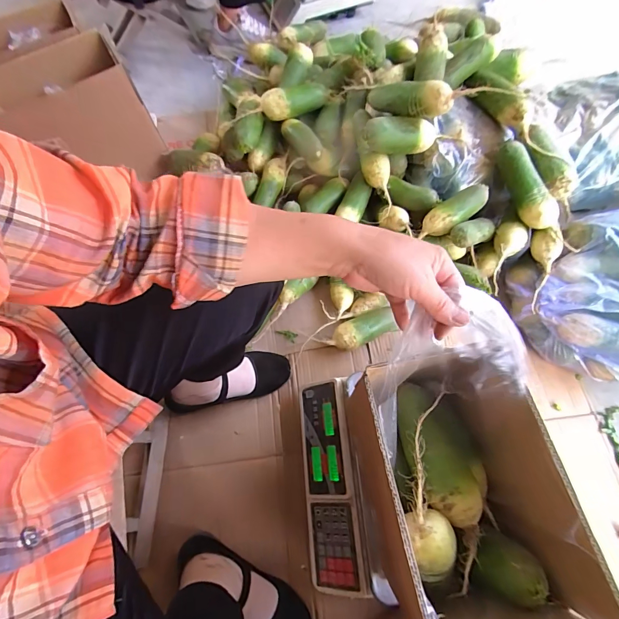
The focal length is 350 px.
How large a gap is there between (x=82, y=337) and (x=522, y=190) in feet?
2.65

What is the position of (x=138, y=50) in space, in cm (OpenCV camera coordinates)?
(-56.5, -85.7, 115.1)

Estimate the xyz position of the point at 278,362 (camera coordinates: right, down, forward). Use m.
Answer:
(-0.063, 0.108, 0.709)

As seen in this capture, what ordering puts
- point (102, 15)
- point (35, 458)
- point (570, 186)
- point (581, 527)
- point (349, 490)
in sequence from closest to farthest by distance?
point (35, 458), point (581, 527), point (349, 490), point (570, 186), point (102, 15)

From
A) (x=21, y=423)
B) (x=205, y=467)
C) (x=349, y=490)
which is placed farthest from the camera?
(x=205, y=467)

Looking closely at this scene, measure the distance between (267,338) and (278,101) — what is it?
0.53 m

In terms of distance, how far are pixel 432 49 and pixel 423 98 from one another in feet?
0.59

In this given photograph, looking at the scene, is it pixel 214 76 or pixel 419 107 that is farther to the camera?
pixel 214 76

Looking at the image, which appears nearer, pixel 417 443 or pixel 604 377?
pixel 417 443

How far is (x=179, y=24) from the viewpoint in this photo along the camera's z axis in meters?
1.19

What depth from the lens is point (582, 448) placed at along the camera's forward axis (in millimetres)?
657

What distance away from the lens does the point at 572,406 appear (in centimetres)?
68.8

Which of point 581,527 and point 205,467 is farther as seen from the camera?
point 205,467

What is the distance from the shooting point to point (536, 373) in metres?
0.70

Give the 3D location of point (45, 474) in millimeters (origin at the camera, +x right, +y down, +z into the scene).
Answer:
(-191, 120, 252)

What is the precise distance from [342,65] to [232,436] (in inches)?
35.18

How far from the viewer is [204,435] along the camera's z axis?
2.198ft

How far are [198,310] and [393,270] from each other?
0.658 feet

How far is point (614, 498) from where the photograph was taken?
62.2 cm

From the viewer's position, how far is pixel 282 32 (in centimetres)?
102.8

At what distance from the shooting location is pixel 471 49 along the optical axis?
0.77 m

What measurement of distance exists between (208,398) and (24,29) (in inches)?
35.47

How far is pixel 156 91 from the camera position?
44.45 inches
